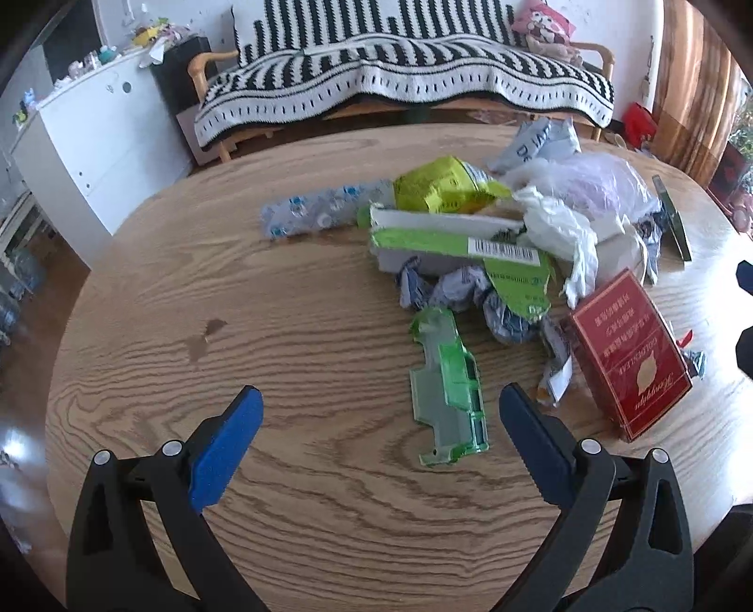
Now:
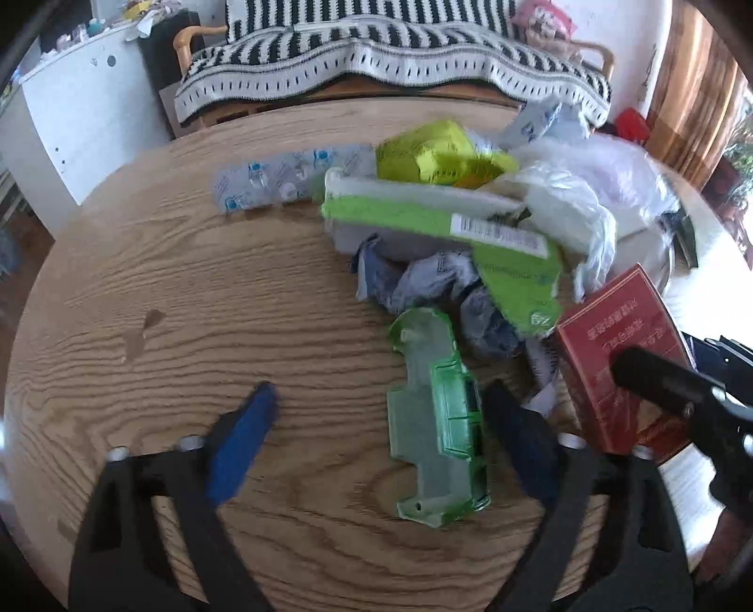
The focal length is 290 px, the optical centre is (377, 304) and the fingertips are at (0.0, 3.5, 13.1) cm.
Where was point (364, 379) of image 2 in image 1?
[393, 363]
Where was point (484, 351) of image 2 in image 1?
[503, 336]
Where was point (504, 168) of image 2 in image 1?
[498, 195]
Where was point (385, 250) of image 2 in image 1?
[423, 268]
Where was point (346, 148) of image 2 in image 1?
[369, 184]
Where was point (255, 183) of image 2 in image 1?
[296, 214]
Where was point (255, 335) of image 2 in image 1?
[306, 335]
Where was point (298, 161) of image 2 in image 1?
[332, 196]
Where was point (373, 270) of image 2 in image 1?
[415, 284]
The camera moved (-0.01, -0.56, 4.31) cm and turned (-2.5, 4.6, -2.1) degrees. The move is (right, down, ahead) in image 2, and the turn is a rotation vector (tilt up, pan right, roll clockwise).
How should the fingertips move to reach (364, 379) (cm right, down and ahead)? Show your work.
In image 1: (393, 363)
Lens distortion: small
With the camera's turn undone = (393, 363) rotated by (2.5, -4.6, 2.1) degrees = (368, 350)
Disparity in y = 350 - 379 = -29 px
Pixels from centre = 350 - 304 = 46 px
Depth = (focal length * move down - pixels from centre * move ahead) / disparity = (290 * (-0.56) - 46 * 4.31) / (-29) = (-162.4 - 198.26) / (-29) = -360.66 / (-29) = 12.4 cm
Right of the camera = (x - centre x) * depth / focal length = (364 - 377) * 12.4 / 290 = -0.6 cm
Down from the camera = (y - centre y) * depth / focal length = (379 - 304) * 12.4 / 290 = 3.2 cm
Offset = (right, down, depth) - fingertips = (-0.6, 3.2, 12.4) - (0.0, 3.5, 13.1) = (-0.6, -0.3, -0.7) cm
Between the fingers? yes
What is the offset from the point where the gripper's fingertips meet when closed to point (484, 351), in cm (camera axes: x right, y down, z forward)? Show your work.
In image 1: (503, 336)
Lens distortion: small
With the camera's turn undone = (503, 336) rotated by (2.5, -4.6, 2.1) degrees = (475, 326)
Disparity in y = 326 - 351 = -25 px
Pixels from centre = 326 - 304 = 22 px
Depth = (focal length * move down - pixels from centre * move ahead) / disparity = (290 * (-0.56) - 22 * 4.31) / (-25) = (-162.4 - 94.82) / (-25) = -257.22 / (-25) = 10.3 cm
Right of the camera: about 4.0 cm
Down from the camera: about 1.8 cm
Offset = (right, down, depth) - fingertips = (4.0, 1.8, 10.3) - (0.0, 3.5, 13.1) = (4.0, -1.7, -2.8) cm
Between the fingers? no
